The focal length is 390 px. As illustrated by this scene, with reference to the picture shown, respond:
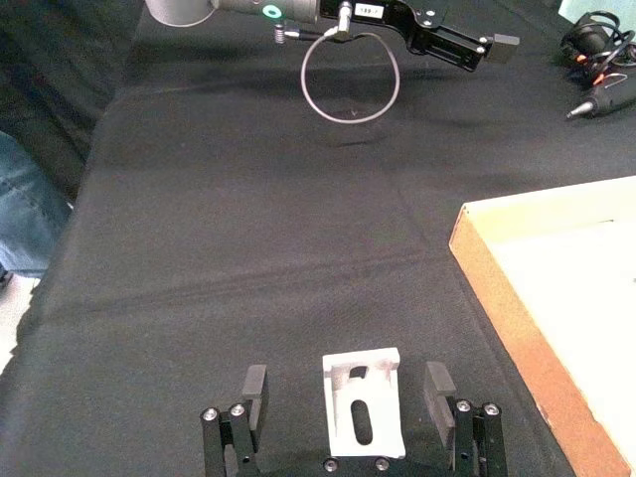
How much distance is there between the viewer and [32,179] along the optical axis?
759 mm

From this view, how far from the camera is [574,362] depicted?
222 mm

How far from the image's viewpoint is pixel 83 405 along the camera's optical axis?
20.3 cm

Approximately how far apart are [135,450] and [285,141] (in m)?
0.259

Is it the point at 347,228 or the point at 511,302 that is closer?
the point at 511,302

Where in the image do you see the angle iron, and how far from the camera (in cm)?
(363,413), 20.0 cm

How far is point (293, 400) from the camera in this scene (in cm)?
20.6

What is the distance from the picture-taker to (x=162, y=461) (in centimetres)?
18.6

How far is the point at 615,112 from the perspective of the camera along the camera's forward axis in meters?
0.394

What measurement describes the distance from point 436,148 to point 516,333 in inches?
7.49

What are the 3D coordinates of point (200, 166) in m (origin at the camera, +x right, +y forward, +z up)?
(-0.098, 0.329, 0.061)

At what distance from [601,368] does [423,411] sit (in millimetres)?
108

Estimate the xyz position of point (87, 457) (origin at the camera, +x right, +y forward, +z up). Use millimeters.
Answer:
(-111, 187, -106)

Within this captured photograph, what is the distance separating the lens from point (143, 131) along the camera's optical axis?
0.360 m

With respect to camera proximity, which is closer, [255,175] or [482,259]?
[482,259]

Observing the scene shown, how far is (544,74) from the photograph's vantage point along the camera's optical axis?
44.3 cm

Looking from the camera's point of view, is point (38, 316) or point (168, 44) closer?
point (38, 316)

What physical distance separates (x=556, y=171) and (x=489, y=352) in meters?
0.196
